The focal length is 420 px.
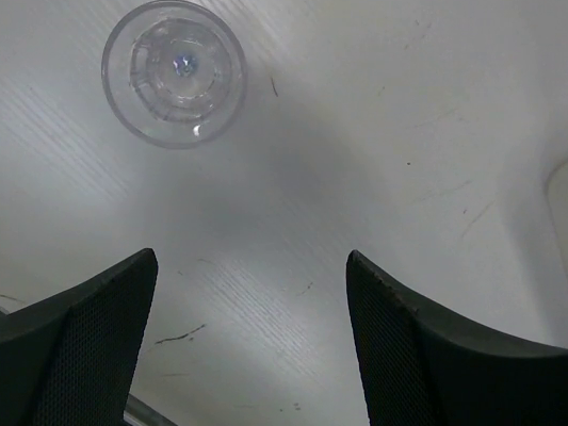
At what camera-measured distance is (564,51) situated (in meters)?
0.276

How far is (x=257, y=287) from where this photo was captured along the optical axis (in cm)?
31.1

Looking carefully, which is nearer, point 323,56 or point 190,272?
point 323,56

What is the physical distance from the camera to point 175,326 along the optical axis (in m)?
0.315

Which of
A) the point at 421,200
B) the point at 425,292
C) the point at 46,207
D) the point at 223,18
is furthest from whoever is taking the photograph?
the point at 425,292

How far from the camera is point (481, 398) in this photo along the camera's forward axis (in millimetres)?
56

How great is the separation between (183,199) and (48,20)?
13.0cm

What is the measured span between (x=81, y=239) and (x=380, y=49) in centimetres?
23.1

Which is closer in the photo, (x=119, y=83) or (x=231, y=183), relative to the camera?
(x=119, y=83)

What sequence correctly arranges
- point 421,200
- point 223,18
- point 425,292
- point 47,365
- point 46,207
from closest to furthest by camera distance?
point 47,365, point 223,18, point 46,207, point 421,200, point 425,292

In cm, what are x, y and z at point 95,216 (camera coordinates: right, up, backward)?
(-12.6, -0.2, -27.4)

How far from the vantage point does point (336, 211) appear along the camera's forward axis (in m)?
0.296

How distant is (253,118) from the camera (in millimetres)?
264

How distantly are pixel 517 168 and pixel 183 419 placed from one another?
328 millimetres

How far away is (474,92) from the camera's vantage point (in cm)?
27.7

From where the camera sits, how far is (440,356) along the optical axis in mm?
67

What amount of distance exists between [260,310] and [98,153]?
0.161 metres

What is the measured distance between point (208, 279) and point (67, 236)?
10.1 cm

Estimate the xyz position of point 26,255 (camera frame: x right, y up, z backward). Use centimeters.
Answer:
(-17.7, -2.9, -27.7)

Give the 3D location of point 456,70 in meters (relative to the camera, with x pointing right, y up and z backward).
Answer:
(0.110, 0.091, -0.270)

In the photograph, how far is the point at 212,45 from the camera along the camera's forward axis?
0.800 feet

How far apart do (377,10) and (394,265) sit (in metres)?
0.178

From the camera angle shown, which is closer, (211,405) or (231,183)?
(231,183)
